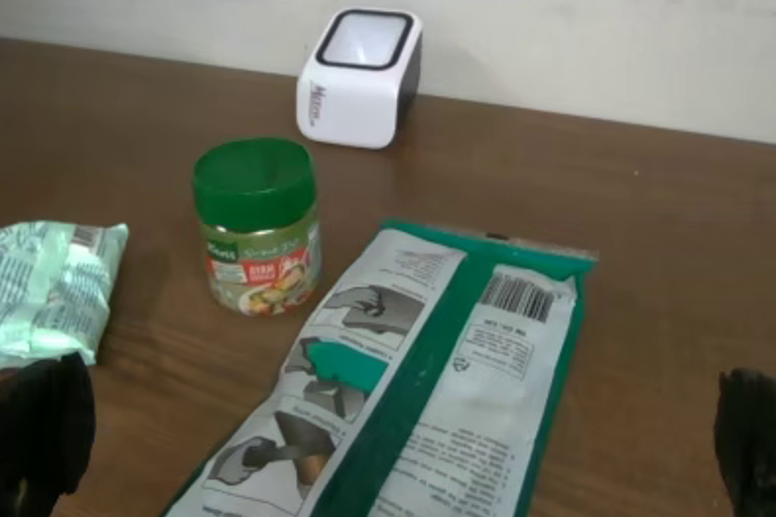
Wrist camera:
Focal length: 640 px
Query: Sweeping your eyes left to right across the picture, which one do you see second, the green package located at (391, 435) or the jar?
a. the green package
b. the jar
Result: a
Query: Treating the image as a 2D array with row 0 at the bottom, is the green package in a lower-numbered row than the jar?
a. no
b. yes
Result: b
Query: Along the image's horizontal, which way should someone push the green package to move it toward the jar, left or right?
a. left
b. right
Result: a
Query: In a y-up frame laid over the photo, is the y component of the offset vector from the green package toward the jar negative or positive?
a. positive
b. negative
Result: a
